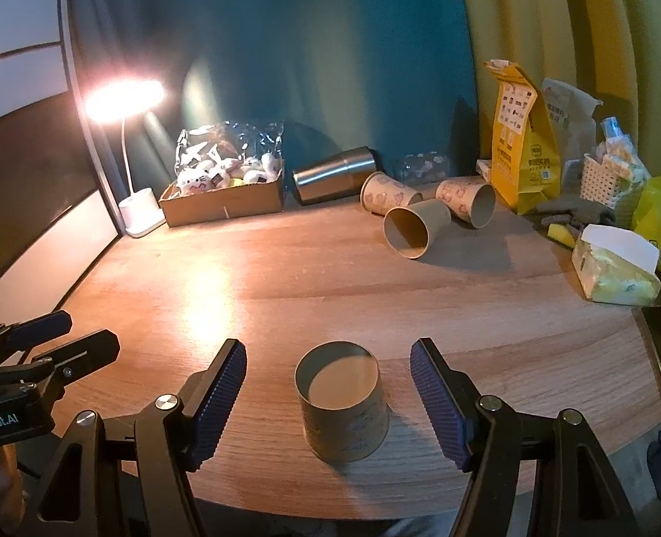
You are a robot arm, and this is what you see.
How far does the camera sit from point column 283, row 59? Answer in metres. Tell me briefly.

Point column 283, row 59 appears at a camera distance of 0.478 m.

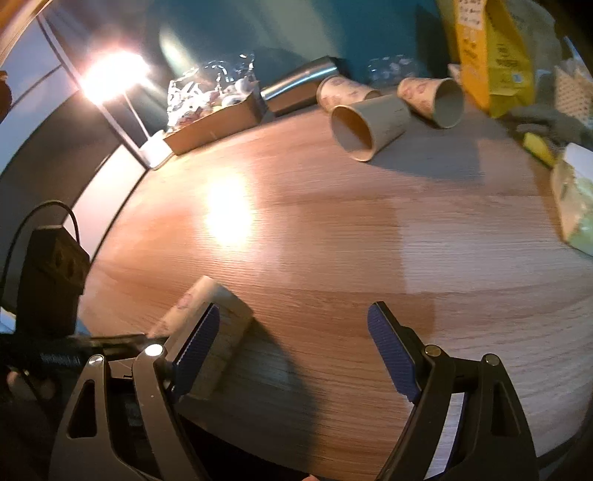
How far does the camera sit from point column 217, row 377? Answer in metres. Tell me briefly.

Point column 217, row 377 appears at a camera distance of 0.148 m.

